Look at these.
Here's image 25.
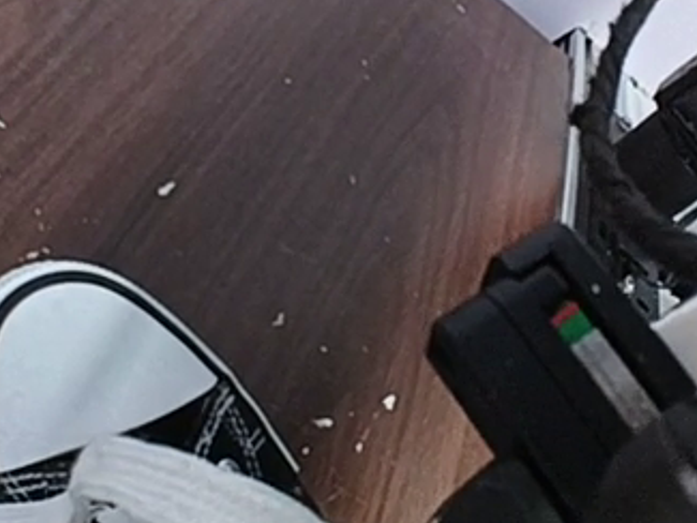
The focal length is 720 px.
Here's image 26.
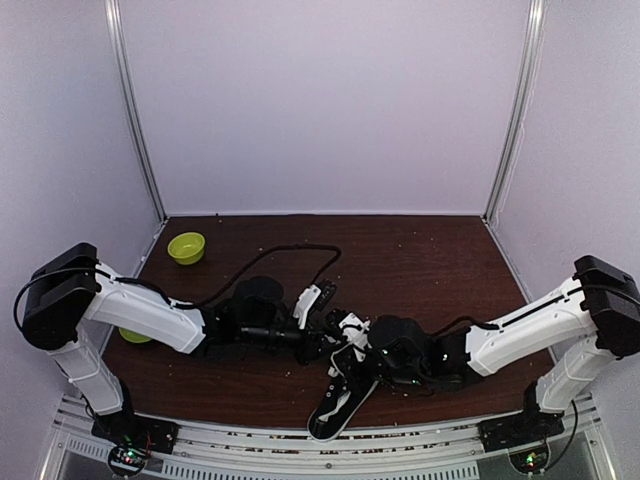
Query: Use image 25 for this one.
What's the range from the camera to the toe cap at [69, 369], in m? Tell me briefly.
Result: About 0.168 m from the camera.
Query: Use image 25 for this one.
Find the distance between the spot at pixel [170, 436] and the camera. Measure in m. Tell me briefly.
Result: 0.176 m from the camera.
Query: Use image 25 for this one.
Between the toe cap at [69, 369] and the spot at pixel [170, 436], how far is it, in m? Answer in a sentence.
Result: It comes to 0.030 m.
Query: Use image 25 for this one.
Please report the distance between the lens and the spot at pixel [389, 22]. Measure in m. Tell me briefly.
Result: Maybe 0.419 m.
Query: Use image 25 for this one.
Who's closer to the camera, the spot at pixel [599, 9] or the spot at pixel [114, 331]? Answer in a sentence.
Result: The spot at pixel [114, 331] is closer.
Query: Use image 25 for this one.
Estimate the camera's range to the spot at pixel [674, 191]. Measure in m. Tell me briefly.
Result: Approximately 0.411 m.
